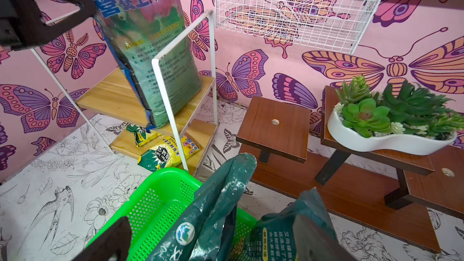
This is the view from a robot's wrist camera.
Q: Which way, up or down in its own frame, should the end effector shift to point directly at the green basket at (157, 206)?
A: Down
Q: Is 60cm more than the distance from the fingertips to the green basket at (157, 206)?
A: Yep
